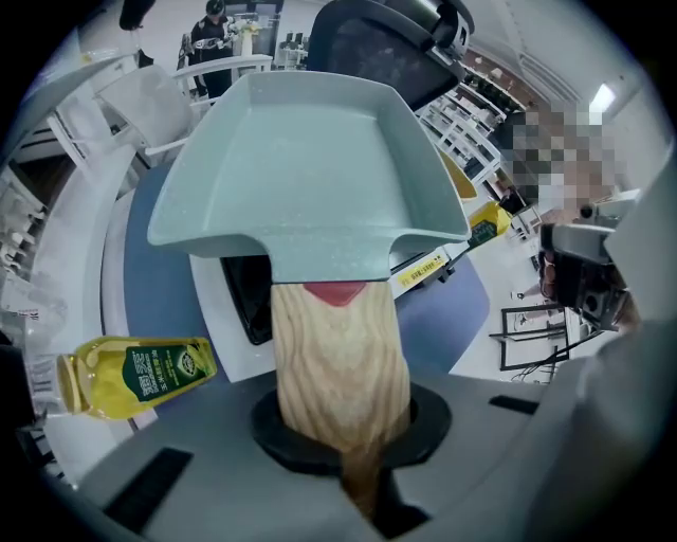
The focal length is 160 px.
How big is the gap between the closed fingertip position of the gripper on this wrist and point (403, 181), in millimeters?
141

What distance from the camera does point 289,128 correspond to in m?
0.12

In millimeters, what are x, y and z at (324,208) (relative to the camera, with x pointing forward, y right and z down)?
(110, -12, -47)

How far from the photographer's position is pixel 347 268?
0.07 metres

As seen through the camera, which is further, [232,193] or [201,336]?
[201,336]

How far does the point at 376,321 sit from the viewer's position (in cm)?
6.7

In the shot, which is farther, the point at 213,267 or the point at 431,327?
the point at 431,327

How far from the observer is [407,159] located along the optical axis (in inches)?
4.69

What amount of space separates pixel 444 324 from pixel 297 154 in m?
0.32

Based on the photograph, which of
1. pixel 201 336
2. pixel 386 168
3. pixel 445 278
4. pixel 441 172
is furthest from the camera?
pixel 445 278

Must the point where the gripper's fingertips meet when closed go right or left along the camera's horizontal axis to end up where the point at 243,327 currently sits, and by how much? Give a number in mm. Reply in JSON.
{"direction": "left", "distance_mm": 78}

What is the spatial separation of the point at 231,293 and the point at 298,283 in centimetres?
7.8

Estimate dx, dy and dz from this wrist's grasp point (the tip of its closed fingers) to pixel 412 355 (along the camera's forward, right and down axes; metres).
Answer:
(0.104, 0.100, 0.070)

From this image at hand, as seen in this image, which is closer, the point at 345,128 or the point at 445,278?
the point at 345,128

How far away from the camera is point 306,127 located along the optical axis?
0.393 feet

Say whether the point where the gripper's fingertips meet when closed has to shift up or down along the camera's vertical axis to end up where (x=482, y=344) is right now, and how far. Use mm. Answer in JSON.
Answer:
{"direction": "down", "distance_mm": 99}

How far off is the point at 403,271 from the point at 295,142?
162mm

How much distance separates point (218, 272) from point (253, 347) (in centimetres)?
6.5

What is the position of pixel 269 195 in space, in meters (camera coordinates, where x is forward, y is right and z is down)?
(0.107, -0.053, -0.059)

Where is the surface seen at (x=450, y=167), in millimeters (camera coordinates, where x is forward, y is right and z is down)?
(206, 183, -176)

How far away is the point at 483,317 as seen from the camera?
279mm

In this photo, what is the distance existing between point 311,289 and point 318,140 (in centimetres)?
13.8

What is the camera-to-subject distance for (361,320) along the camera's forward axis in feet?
0.22

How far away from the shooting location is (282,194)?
10.8 centimetres

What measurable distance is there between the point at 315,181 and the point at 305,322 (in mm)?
104

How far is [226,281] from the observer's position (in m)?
0.11

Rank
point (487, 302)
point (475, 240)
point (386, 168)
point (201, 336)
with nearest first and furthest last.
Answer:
point (386, 168), point (201, 336), point (475, 240), point (487, 302)
